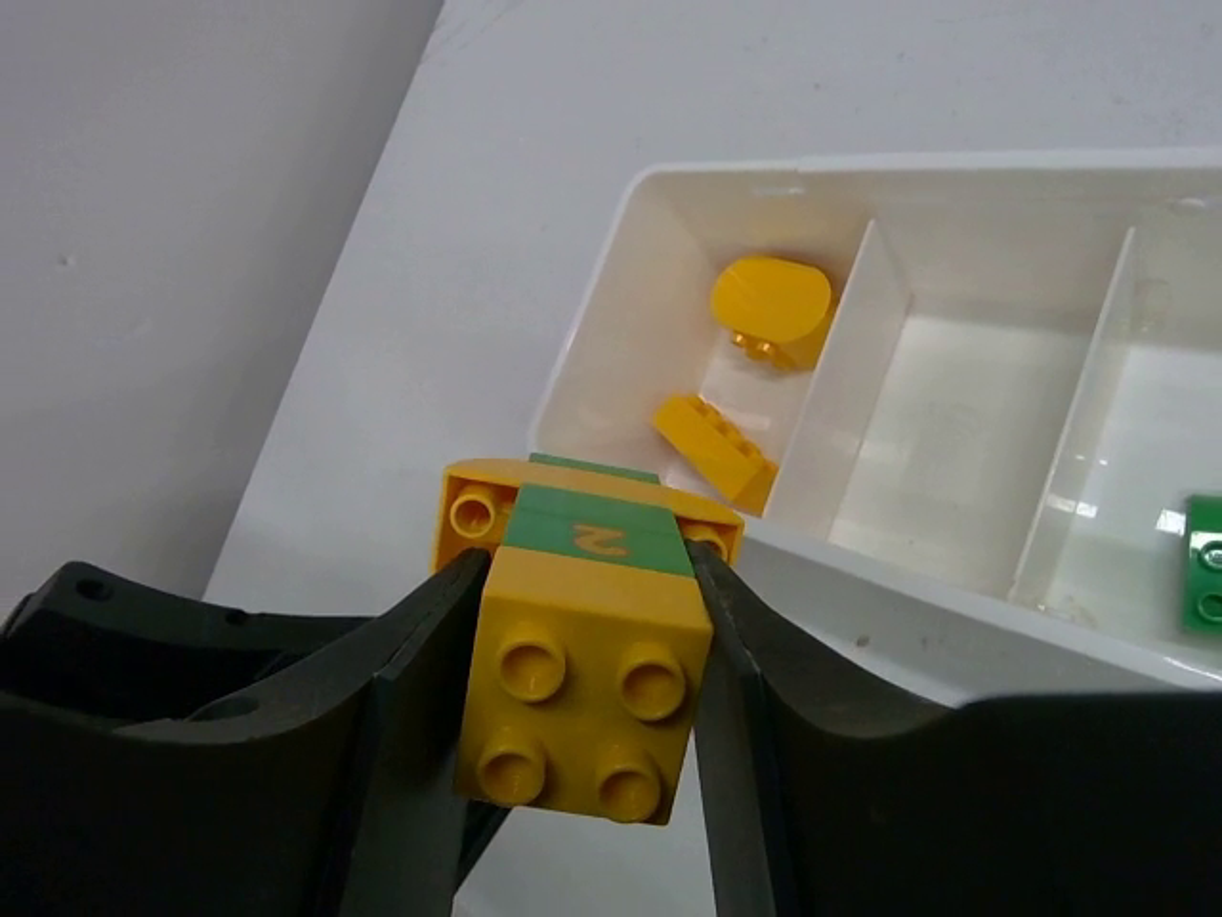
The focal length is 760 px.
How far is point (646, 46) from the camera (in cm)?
50.2
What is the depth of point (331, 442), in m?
0.580
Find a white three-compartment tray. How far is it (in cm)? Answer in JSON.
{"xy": [999, 430], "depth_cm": 29.9}
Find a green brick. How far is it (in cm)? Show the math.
Location: (587, 526)
Edges: (512, 513), (683, 543)
Apparent span = √((683 − 512)² + (543 − 513)²) = 174 px
Real span ≈ 3.1 cm
Distance = focal length × real span / apparent span = 760 × 3.1 / 174 = 13.5 cm
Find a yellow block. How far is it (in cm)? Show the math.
Location: (592, 650)
Edges: (563, 811), (605, 565)
Apparent span = √((605 − 563)² + (811 − 565)²) = 250 px
Real span ≈ 3.5 cm
Distance = focal length × real span / apparent span = 760 × 3.5 / 250 = 10.6 cm
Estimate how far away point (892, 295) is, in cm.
31.4
